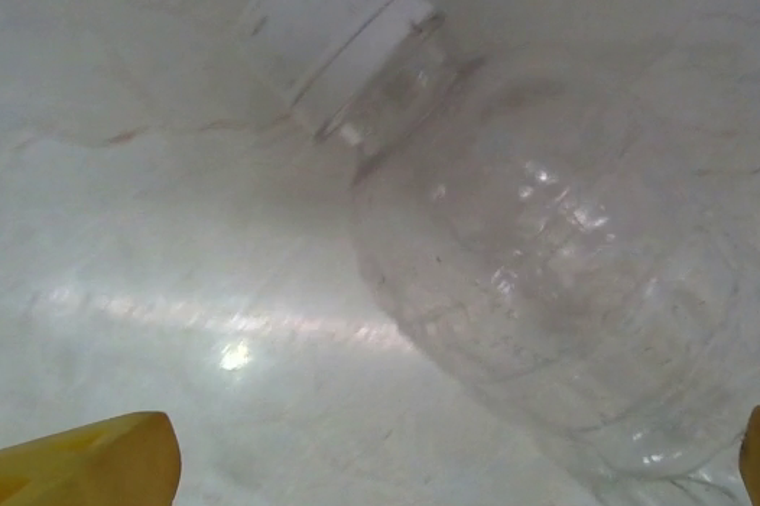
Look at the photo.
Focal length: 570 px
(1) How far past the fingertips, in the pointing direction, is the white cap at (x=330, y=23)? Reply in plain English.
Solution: About 6.7 cm along the axis.
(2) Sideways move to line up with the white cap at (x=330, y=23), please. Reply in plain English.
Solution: 2.9 cm to the left, roughly.
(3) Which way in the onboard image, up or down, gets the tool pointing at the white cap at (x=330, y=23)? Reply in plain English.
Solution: That's a move up.
